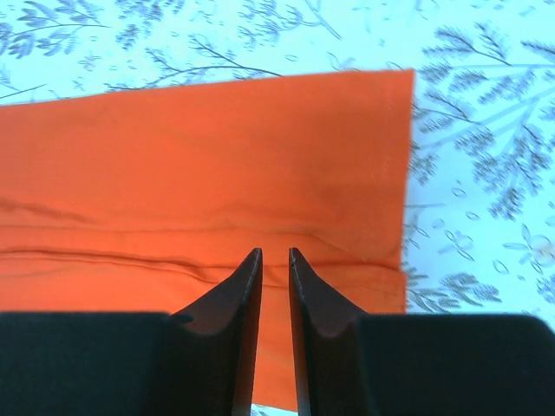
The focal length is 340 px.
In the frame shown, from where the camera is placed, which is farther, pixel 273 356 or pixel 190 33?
pixel 273 356

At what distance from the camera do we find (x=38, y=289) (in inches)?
11.44

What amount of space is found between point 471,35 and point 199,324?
187mm

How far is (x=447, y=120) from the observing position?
180 millimetres

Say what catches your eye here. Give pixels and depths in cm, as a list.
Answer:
- orange cloth [216,156]: 22.0 cm

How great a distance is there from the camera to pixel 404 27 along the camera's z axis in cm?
17.6

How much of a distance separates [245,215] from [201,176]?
0.04 m

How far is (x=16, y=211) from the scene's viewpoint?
0.910 ft

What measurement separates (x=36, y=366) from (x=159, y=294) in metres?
0.24

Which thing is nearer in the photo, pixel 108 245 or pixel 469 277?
pixel 469 277

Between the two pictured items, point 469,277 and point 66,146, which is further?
point 66,146

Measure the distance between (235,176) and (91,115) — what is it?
114 millimetres

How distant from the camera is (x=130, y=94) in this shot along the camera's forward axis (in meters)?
0.23

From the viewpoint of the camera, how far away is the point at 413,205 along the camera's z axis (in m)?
0.20

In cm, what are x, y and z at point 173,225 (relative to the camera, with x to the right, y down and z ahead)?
(-7.4, 1.0, 24.2)

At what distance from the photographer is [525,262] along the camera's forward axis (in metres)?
0.19

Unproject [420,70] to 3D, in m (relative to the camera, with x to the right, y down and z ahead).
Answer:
(0.075, -0.075, 0.178)

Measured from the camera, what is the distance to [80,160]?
24.9 cm
